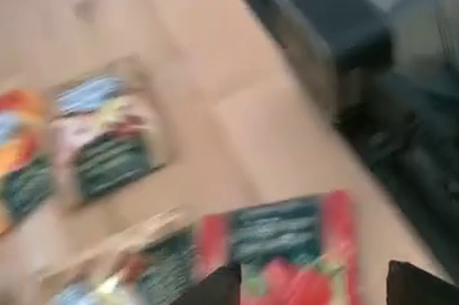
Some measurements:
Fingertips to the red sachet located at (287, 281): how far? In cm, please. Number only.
5.5
